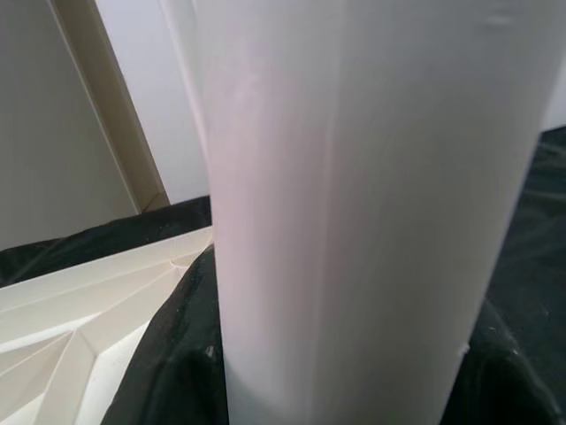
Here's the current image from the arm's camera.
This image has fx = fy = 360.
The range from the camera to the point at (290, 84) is 0.049 m.
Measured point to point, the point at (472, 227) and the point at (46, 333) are 0.350 m apart.
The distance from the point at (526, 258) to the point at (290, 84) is 0.308 m.
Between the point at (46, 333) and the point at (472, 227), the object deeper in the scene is the point at (46, 333).
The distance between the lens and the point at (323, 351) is 0.062 m.
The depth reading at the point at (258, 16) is 0.046 m.
